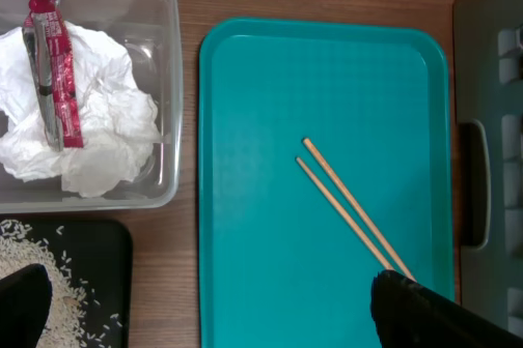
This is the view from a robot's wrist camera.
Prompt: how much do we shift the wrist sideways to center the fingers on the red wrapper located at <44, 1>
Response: left by 12.6 cm

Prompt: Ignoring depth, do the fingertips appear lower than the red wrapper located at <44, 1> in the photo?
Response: yes

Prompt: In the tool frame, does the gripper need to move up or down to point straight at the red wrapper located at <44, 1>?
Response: up

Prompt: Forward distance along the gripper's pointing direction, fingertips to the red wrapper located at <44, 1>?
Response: 20.8 cm

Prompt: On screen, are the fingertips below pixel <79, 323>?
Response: no

